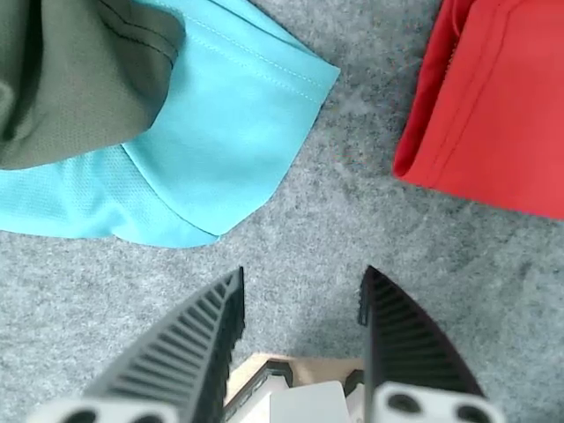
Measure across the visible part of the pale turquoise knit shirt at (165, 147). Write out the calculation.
Real size ~ 13.0 cm
Opposite edges: (90, 237), (273, 20)
Size in pixels = sqrt((273 - 90)**2 + (237 - 20)**2) = 284 px
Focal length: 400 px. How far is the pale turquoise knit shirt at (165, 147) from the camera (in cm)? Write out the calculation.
Distance = focal length * real size / size in pixels = 400 * 13.0 / 284 = 18.3 cm
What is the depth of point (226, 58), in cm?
17.7
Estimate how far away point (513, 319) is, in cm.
23.4
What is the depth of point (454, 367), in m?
0.084
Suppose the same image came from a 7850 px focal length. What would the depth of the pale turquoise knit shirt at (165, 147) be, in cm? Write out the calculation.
Distance = focal length * real size / size in pixels = 7850 * 13.0 / 284 = 359.3 cm
